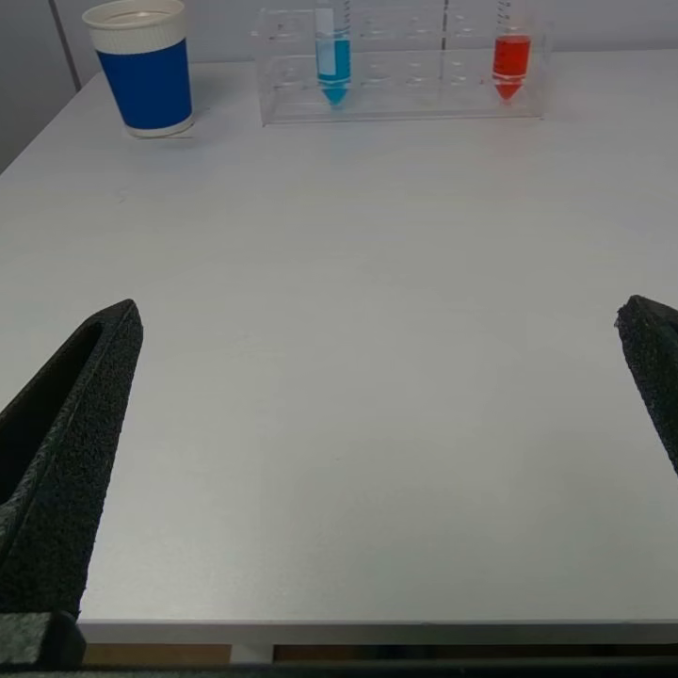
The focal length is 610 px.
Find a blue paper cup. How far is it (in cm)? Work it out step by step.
Location: (142, 90)
Edge pixels: (105, 71), (187, 65)
Apparent size = √((187 − 105)² + (71 − 65)²) = 82 px
Real size ≈ 6.5 cm
Depth = focal length × real size ÷ apparent size = 610 × 6.5 ÷ 82 = 48.4 cm
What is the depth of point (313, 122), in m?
0.52
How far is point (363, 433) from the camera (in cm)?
27.2
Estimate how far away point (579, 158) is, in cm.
45.4
